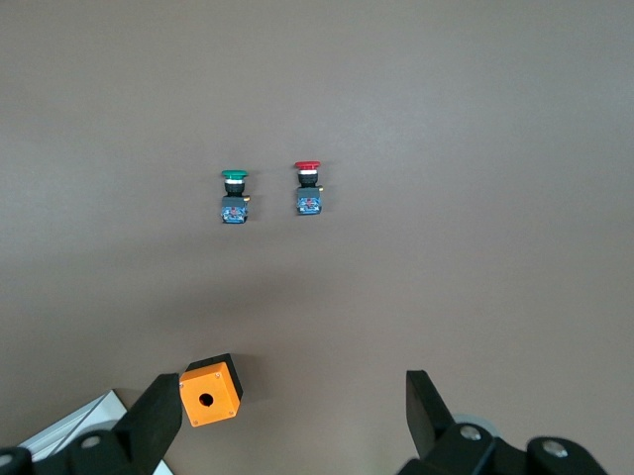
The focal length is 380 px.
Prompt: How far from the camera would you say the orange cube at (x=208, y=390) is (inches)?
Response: 22.8

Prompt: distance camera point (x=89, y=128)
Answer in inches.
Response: 22.7

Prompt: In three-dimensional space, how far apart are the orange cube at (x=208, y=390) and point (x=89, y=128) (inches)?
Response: 17.2

